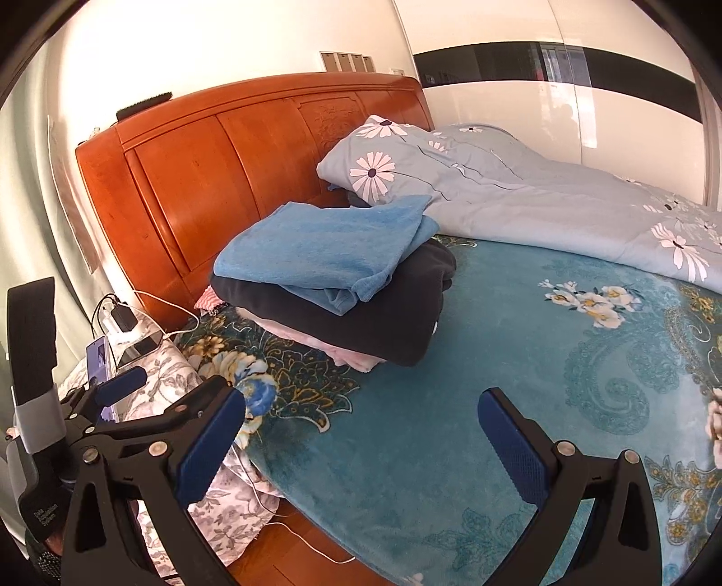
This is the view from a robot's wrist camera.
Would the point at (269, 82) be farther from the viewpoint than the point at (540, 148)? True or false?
false

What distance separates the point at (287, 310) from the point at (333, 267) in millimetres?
102 mm

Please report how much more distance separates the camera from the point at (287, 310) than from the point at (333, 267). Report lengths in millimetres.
56 mm

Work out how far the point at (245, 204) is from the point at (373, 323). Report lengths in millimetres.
606 mm

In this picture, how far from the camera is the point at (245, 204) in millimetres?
705 mm

